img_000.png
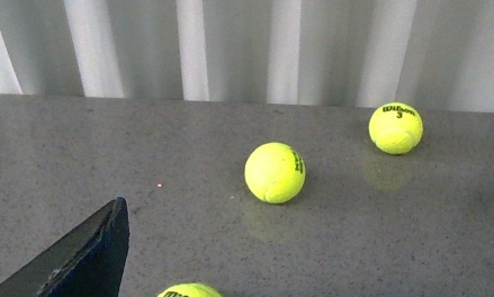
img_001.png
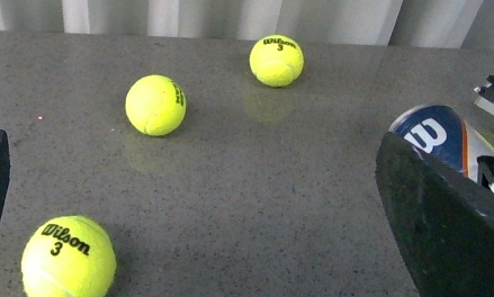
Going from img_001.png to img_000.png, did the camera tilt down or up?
up

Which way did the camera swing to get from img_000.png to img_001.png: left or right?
right

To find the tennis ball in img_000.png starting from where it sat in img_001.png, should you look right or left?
right

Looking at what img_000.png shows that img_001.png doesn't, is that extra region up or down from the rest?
up

